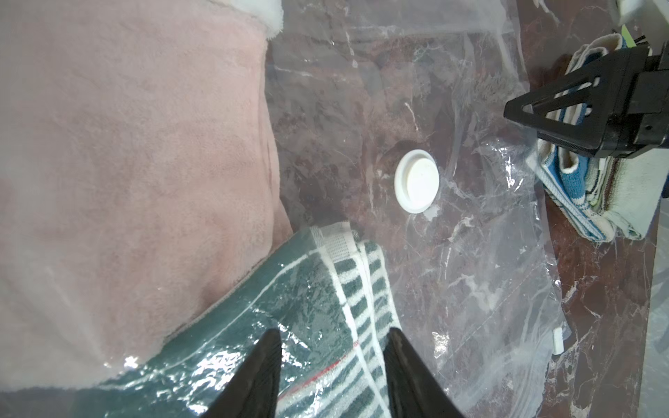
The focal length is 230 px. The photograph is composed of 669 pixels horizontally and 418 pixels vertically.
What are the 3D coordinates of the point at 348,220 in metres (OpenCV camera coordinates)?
(0.014, 0.011, 0.202)

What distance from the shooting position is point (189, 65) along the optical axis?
12.0 cm

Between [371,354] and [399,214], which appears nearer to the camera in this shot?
[371,354]

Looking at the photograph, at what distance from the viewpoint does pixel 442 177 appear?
0.788ft

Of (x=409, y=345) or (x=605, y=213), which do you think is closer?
(x=409, y=345)

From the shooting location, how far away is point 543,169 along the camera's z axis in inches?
10.86

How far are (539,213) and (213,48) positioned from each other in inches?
15.15

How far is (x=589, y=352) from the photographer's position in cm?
36.4

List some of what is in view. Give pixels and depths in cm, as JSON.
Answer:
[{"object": "pink towel", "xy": [126, 163], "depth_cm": 10.5}]

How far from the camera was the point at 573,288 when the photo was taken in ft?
1.116

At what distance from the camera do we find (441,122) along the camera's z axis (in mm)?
237

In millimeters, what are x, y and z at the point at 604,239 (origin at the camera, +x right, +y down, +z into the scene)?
(371, 41, 319)

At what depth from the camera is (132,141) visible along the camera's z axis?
0.348 feet

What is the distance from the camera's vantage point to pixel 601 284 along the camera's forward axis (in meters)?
0.372

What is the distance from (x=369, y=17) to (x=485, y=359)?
1.183 ft

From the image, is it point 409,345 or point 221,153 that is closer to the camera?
point 409,345

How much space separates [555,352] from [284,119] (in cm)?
45.9

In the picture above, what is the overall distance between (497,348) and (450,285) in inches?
4.47
